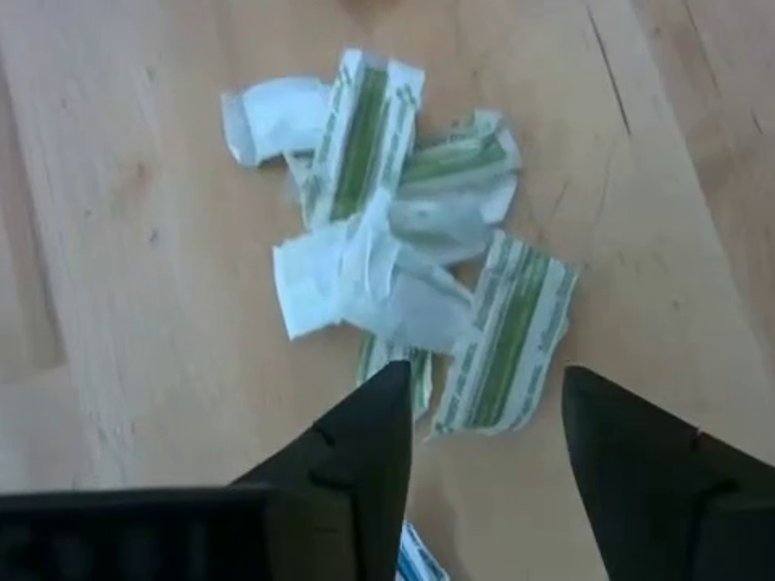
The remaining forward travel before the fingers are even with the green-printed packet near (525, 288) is 0.8 inches.
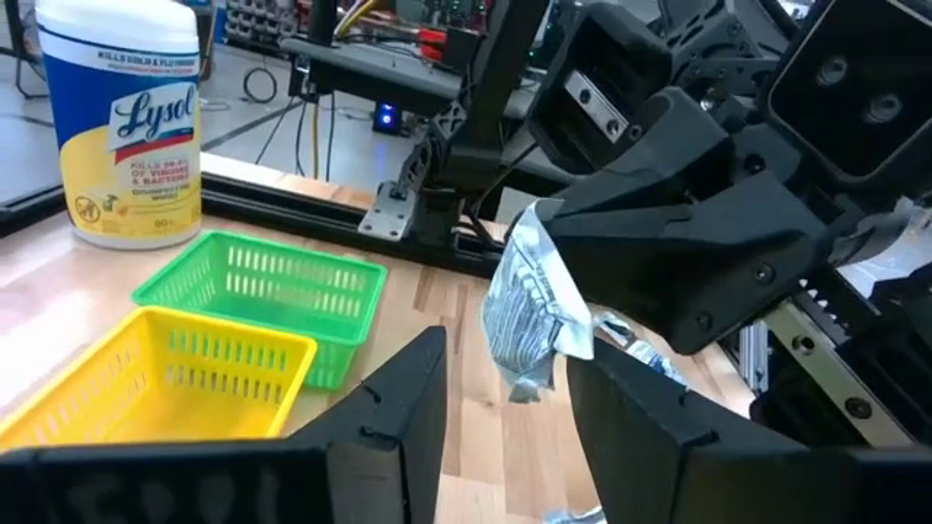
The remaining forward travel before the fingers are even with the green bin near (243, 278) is 11.1 inches.
